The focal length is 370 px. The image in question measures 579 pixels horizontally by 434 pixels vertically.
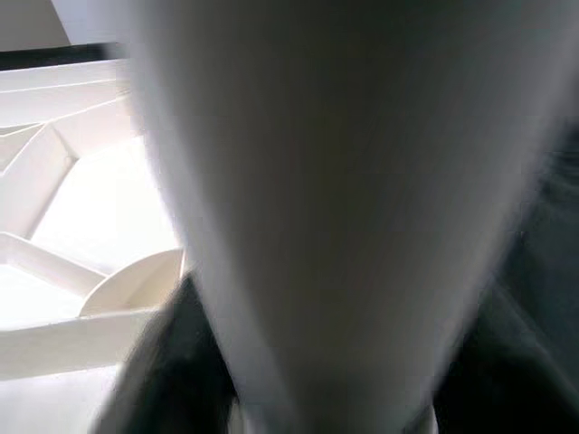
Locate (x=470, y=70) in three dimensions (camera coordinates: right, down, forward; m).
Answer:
(0.024, -0.019, 0.048)

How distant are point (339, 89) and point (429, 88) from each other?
1.2 centimetres

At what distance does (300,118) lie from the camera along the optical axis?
5.0 cm

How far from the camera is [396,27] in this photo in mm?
46

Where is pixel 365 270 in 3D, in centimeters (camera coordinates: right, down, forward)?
(1.2, 0.9, 5.8)

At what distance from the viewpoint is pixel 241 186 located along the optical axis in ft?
0.182

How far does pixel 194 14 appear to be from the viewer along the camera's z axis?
49 millimetres

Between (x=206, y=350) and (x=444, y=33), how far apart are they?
6.0 centimetres

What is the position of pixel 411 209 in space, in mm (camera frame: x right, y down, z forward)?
(18, 0, 53)

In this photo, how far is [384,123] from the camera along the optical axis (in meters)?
0.049

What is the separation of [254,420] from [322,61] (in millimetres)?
65

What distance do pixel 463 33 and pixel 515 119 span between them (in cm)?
1.5

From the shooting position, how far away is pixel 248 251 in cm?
6.1

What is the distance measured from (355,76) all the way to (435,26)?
12 millimetres

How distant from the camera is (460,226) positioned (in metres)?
0.057

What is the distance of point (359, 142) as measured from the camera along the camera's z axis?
1.94 inches

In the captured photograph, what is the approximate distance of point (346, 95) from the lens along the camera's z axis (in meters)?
0.048
